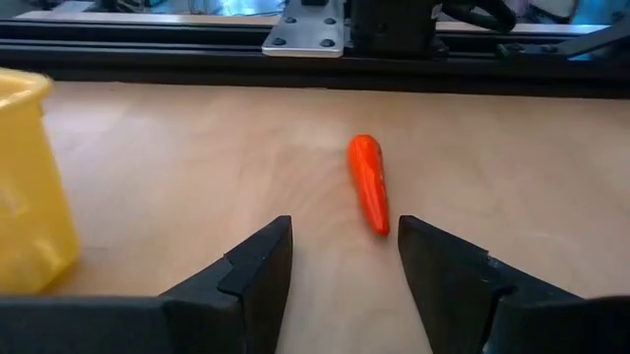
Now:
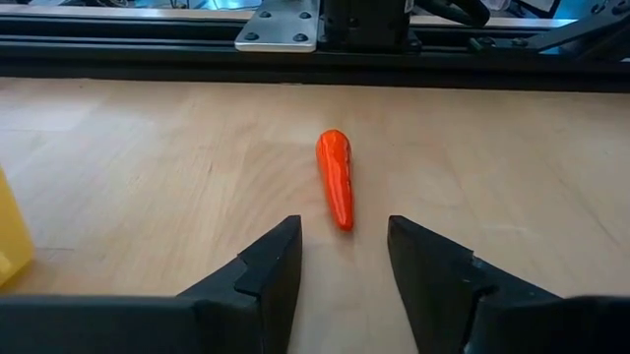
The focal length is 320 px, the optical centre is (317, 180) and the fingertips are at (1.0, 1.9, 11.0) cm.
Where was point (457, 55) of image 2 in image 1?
[484, 61]
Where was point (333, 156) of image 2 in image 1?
[365, 161]
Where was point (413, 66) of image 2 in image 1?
[441, 72]
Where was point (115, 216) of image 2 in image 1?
[150, 217]
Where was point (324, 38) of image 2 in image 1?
[351, 44]
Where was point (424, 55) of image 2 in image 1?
[451, 61]
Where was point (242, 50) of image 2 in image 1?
[270, 55]
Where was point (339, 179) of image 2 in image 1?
[373, 183]
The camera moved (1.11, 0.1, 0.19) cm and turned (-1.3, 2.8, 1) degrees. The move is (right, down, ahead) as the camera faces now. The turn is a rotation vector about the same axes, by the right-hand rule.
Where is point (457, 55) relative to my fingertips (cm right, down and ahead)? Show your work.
Match in image 1: (484, 61)
Lens distortion: small
Without the rotation = (484, 61) rotated by (1.3, -2.8, -1) degrees = (464, 53)
Disparity in x = 464 - 457 = 7 px, too small to triangulate
Depth ~ 19.1 cm
Right of the camera = (x - centre x) * depth / focal length = (457 - 317) * 19.1 / 320 = 8.4 cm
Down from the camera = (y - centre y) * depth / focal length = (55 - 180) * 19.1 / 320 = -7.5 cm
Offset = (right, down, depth) - fingertips = (8.4, -7.5, 19.1) - (1.0, 1.9, 11.0) = (7.4, -9.4, 8.1) cm
Is that point where the fingertips would close? no
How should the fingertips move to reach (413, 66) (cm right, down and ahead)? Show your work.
Match in image 1: (441, 72)
Lens distortion: small
Without the rotation = (441, 72) rotated by (1.3, -2.8, -1) degrees = (422, 64)
Disparity in x = 422 - 413 = 9 px, too small to triangulate
Depth ~ 19.4 cm
Right of the camera = (x - centre x) * depth / focal length = (413 - 317) * 19.4 / 320 = 5.8 cm
Down from the camera = (y - centre y) * depth / focal length = (66 - 180) * 19.4 / 320 = -6.9 cm
Offset = (right, down, depth) - fingertips = (5.8, -6.9, 19.4) - (1.0, 1.9, 11.0) = (4.8, -8.8, 8.4) cm
Is that point where the fingertips would close? no
